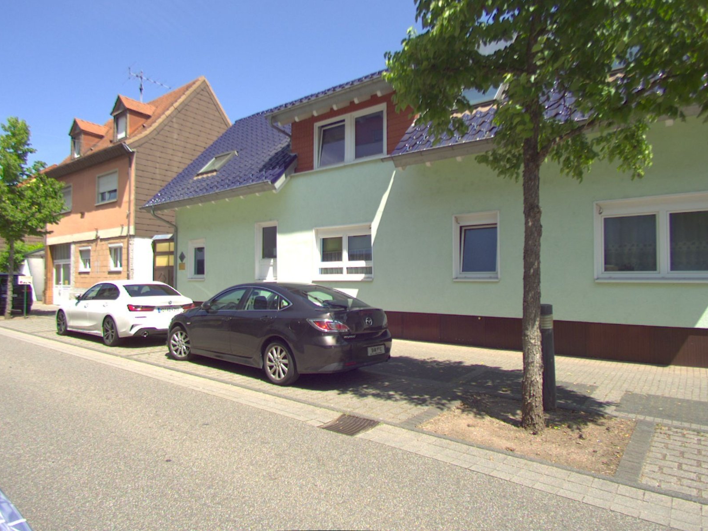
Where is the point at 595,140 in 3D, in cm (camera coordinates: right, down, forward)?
(318, -160, 599)

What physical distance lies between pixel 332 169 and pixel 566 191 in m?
5.83

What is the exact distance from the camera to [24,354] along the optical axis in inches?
333

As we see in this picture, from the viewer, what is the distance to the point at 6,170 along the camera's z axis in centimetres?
1519

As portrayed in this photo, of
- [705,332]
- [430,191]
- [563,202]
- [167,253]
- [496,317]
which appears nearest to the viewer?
[705,332]

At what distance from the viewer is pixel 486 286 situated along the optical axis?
9.44 meters

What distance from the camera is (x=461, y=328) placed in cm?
975

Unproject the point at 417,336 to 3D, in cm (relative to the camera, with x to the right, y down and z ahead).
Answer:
(148, 162, 1036)

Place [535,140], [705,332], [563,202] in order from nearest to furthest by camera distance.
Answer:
1. [535,140]
2. [705,332]
3. [563,202]

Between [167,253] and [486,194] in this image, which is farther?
[167,253]

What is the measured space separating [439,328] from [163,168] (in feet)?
49.7

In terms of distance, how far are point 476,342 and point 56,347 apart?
9.27m

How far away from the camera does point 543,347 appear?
28.7 feet

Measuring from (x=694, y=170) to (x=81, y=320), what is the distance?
12736 millimetres

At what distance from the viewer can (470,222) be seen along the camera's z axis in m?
9.81

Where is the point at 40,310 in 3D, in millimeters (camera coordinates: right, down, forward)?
(-15016, 2100, 20422)

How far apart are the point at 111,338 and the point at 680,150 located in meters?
11.4

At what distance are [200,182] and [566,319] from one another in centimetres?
1216

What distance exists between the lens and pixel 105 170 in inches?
780

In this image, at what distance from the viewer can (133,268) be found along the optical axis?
18305mm

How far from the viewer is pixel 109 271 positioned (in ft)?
64.4

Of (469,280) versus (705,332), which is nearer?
(705,332)

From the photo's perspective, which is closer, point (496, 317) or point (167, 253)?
point (496, 317)
